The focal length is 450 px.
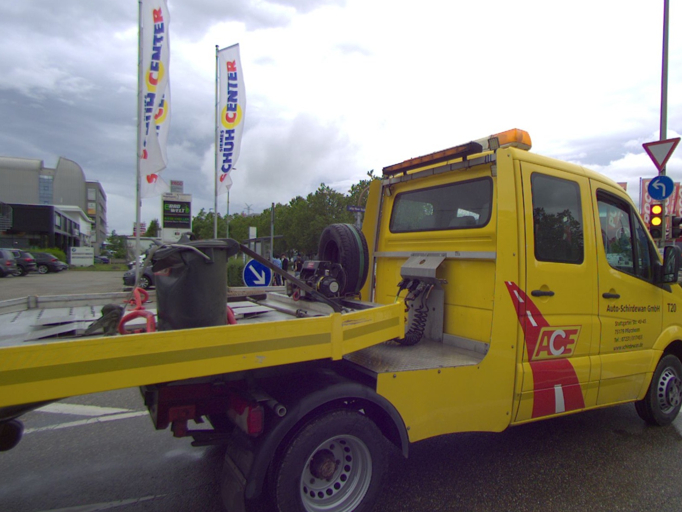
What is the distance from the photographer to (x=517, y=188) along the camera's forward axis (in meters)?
3.17

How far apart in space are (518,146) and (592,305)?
1371 millimetres

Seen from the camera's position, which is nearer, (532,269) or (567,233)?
(532,269)

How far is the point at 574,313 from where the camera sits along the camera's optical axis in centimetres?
341

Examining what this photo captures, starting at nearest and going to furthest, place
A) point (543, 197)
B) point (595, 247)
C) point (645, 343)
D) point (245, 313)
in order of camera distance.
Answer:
point (245, 313) → point (543, 197) → point (595, 247) → point (645, 343)

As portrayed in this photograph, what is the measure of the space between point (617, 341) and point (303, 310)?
2.72 metres

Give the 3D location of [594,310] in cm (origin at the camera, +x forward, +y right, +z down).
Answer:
(354, 207, 43)

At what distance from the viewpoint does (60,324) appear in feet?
9.46

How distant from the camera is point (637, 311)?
3.81 m

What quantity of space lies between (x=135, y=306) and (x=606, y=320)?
351 cm

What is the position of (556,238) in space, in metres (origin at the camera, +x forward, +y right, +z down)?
(3.36, 1.66, -0.13)

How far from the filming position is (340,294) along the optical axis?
347 centimetres

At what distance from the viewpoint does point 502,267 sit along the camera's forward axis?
307 cm

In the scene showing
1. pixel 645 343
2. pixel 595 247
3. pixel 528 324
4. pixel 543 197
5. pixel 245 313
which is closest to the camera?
pixel 245 313

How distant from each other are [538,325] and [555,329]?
20 centimetres

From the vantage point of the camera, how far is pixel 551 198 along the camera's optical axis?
3.41 metres

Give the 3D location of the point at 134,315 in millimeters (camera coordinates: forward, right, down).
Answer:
(2664, -1171, 330)

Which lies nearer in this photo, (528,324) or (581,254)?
(528,324)

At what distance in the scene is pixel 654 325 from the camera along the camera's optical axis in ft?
13.4

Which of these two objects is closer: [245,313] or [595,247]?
[245,313]

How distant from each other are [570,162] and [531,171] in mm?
610

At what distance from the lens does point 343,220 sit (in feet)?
11.4

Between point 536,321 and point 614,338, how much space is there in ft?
3.43
